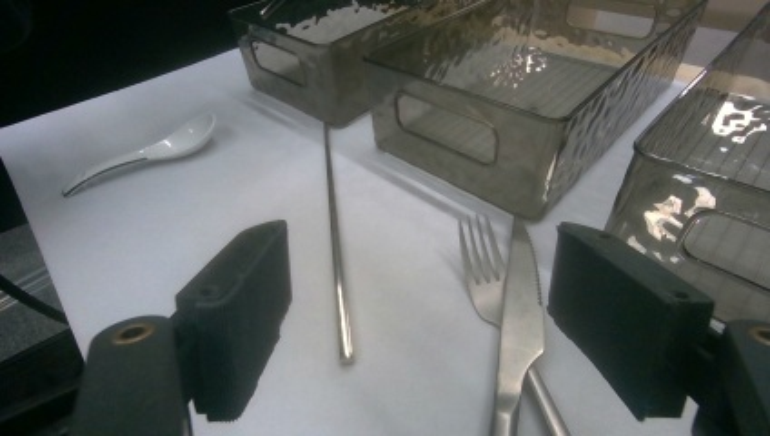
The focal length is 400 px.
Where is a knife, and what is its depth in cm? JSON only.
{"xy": [522, 326], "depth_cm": 19.9}
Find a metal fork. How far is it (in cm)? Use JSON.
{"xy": [485, 273], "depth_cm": 23.2}
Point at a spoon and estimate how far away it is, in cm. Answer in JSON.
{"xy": [186, 140], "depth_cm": 36.6}
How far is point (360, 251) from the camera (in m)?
0.252
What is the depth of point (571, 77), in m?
0.393
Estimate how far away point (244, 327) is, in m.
0.069
